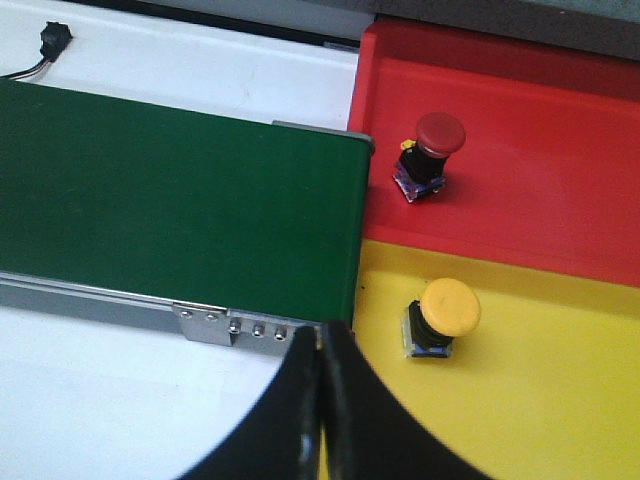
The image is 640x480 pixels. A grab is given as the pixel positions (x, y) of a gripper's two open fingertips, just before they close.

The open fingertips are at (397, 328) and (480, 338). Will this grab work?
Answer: Yes

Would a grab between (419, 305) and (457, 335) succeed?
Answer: No

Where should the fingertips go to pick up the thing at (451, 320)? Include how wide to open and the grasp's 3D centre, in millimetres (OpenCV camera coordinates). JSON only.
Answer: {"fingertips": [[404, 290], [474, 351]], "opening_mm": 60, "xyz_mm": [83, 62, 336]}

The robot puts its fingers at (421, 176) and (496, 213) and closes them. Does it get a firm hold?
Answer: No

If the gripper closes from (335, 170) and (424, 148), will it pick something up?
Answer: No

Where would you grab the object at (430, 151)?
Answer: [[397, 139], [467, 167]]

